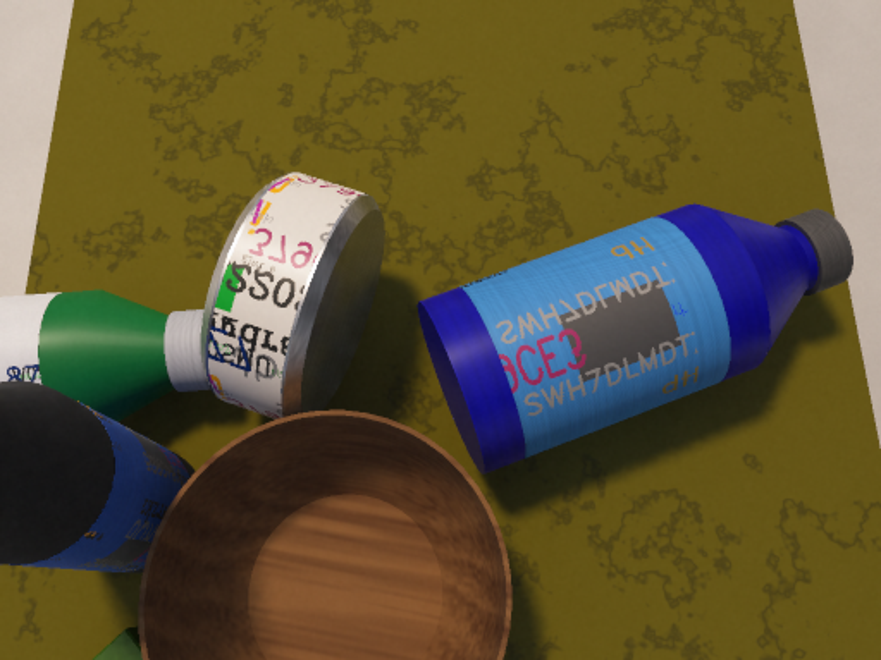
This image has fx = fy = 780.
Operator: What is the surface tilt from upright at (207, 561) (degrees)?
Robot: 27
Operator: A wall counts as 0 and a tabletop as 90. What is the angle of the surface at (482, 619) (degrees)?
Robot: 22
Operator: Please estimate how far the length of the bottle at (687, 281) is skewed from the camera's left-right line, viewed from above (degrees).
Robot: 21
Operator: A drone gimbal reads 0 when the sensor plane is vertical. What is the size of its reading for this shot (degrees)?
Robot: 71
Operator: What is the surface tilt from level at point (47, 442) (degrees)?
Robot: 70
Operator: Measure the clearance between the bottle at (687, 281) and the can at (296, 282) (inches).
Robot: 0.8
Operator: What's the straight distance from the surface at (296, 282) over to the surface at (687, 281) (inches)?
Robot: 5.0
